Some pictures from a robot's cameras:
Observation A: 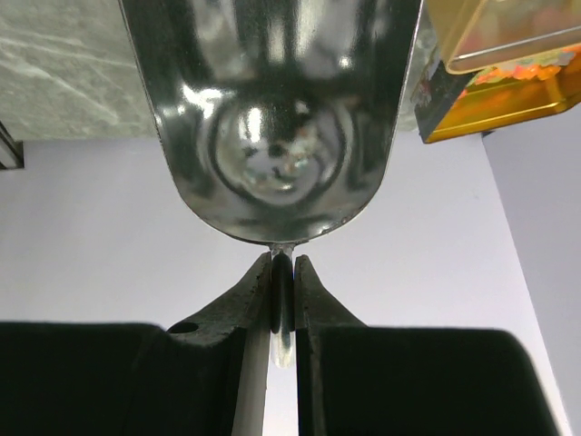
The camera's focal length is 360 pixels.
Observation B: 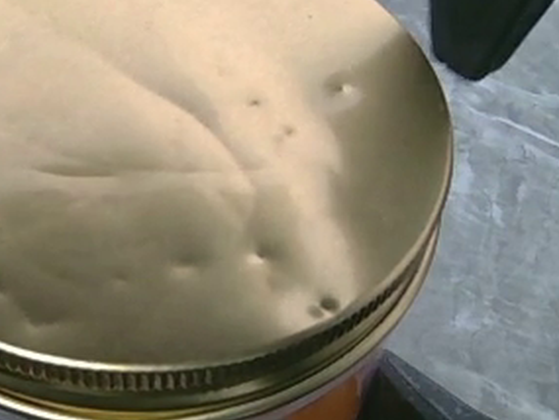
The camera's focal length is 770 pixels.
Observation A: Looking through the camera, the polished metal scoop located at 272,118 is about 9.5 cm away.
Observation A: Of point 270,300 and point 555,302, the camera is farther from point 555,302.
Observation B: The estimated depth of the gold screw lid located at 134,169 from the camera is 9.3 cm.
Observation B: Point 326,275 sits 8.6 cm from the camera.
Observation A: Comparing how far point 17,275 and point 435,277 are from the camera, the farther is point 435,277.
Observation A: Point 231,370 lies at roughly 5.0 cm from the camera.
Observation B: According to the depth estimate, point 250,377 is 8.2 cm from the camera.
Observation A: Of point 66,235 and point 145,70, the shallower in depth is point 145,70.
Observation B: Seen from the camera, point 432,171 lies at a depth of 9.7 cm.
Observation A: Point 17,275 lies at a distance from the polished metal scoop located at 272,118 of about 37.9 cm.
